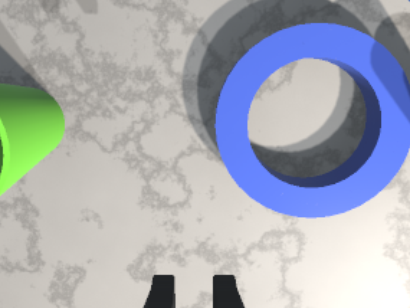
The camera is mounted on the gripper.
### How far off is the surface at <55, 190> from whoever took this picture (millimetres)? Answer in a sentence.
The surface at <55, 190> is at a depth of 279 mm.

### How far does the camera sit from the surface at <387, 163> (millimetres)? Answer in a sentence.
The camera is separated from the surface at <387, 163> by 246 mm.

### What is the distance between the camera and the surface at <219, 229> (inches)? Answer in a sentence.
The surface at <219, 229> has a depth from the camera of 11.1 in.

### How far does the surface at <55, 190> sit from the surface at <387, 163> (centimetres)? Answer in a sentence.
In the real scene, the surface at <387, 163> and the surface at <55, 190> are separated by 21.1 cm, point to point.

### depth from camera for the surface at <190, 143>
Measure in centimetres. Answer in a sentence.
The camera sees the surface at <190, 143> at a depth of 27.1 cm.

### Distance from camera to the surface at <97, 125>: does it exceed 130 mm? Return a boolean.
True

